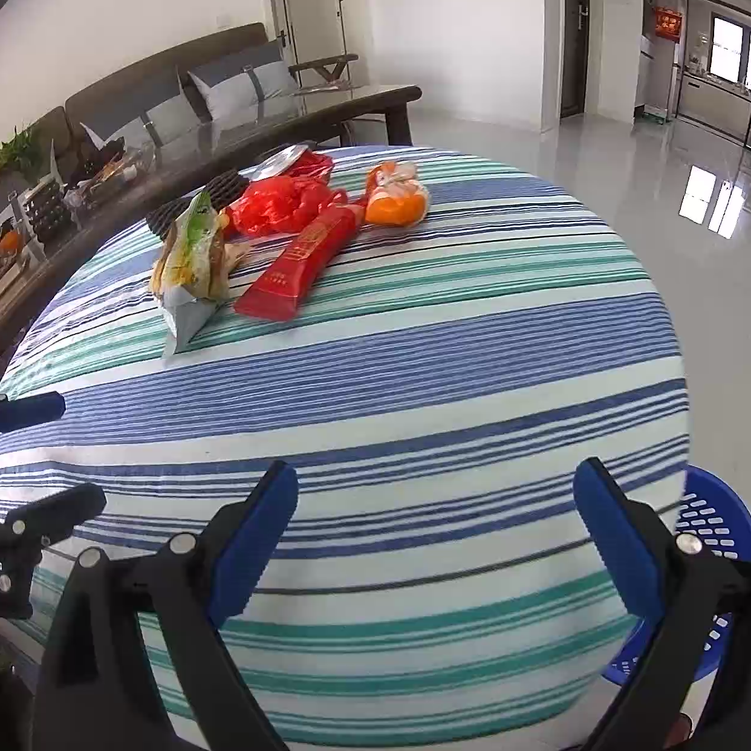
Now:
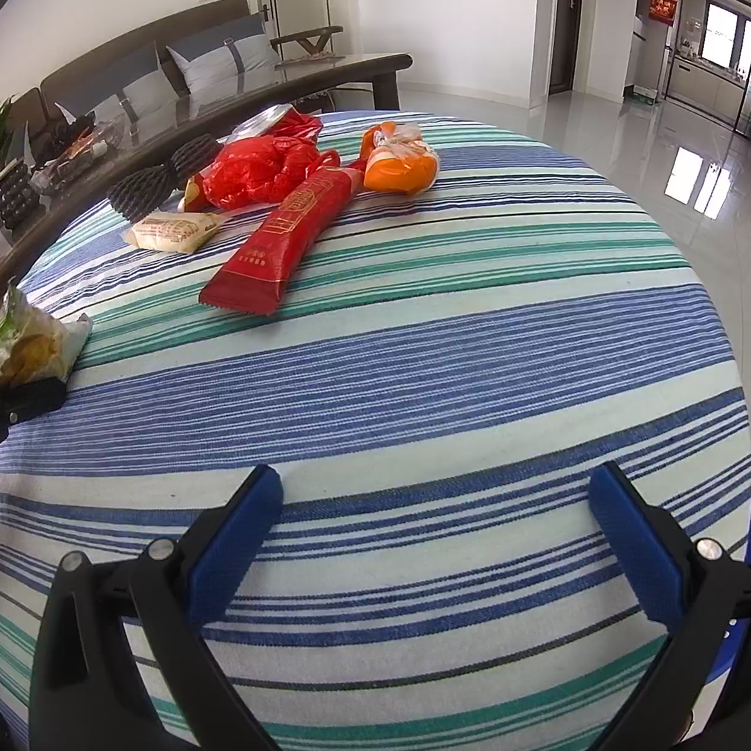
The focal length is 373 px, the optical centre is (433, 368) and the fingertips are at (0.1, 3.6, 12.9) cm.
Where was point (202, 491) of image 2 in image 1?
[231, 448]
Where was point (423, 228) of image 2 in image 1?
[414, 255]
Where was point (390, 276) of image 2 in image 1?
[383, 293]
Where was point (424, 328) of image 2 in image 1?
[406, 332]
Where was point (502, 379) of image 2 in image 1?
[462, 369]
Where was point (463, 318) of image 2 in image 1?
[437, 324]
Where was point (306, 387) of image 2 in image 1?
[314, 374]
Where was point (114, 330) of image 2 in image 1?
[156, 334]
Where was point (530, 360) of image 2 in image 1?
[487, 355]
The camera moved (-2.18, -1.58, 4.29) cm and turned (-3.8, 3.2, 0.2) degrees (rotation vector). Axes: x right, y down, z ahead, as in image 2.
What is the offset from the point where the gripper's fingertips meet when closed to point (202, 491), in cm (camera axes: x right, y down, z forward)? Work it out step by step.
Same point in image 1: (231, 448)
Lens distortion: too large to triangulate
Depth ≈ 11.0 cm
Right of the camera ≈ -8.3 cm
Down from the camera ≈ 4.4 cm
From the fingertips = (right, down, depth) - fingertips = (-8.3, 4.4, 11.0) - (0.1, 3.6, 12.9) = (-8.4, 0.8, -1.9) cm
If I closed now, would that point be between the fingertips? no
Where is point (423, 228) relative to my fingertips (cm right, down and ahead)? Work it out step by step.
Same point in image 1: (414, 255)
Lens distortion: small
With the camera's turn undone = (414, 255) rotated by (3.8, -3.2, -0.2) degrees = (392, 227)
Parallax in x = 392 - 423 = -31 px
Pixels from centre = 392 - 433 = -41 px
Depth = (focal length · move right - pixels from centre · move ahead) / parallax = (373 · (-2.18) - (-41) · 4.29) / (-31) = (-813.14 - (-175.89)) / (-31) = -637.25 / (-31) = 20.6 cm
Right of the camera ≈ -0.6 cm
Down from the camera ≈ -8.1 cm
From the fingertips = (right, down, depth) - fingertips = (-0.6, -8.1, 20.6) - (0.1, 3.6, 12.9) = (-0.7, -11.7, 7.7) cm
If I closed now, would that point be between the fingertips? no
